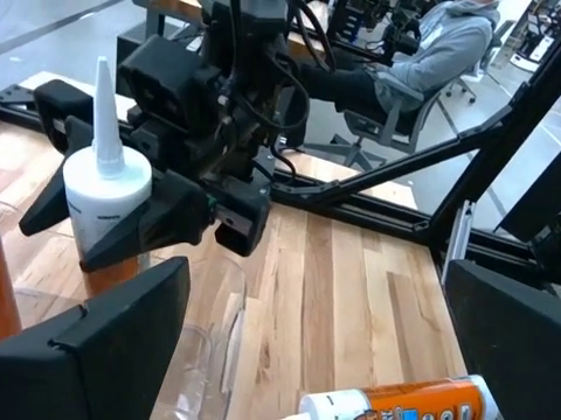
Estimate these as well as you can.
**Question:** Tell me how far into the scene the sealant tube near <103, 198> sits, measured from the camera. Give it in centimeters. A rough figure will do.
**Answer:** approx. 22 centimeters

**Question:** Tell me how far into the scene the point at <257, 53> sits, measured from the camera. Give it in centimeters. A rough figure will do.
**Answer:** approx. 28 centimeters

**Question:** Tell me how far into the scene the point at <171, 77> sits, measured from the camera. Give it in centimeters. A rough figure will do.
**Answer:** approx. 23 centimeters

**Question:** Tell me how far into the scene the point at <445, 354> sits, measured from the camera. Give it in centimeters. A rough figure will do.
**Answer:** approx. 49 centimeters

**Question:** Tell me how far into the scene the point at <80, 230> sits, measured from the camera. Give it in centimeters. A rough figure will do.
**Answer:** approx. 23 centimeters

